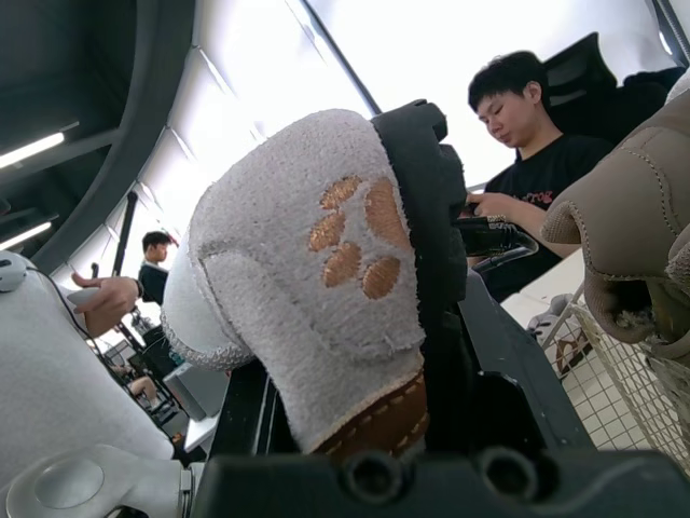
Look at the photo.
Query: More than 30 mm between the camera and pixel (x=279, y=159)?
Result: Yes
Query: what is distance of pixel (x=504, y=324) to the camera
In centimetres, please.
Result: 6.7 cm
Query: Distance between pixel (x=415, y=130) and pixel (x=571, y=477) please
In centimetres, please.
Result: 5.0 cm
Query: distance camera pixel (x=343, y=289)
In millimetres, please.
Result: 56 mm
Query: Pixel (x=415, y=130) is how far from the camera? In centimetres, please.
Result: 6.4 cm
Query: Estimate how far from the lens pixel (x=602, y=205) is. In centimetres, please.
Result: 14.5 cm
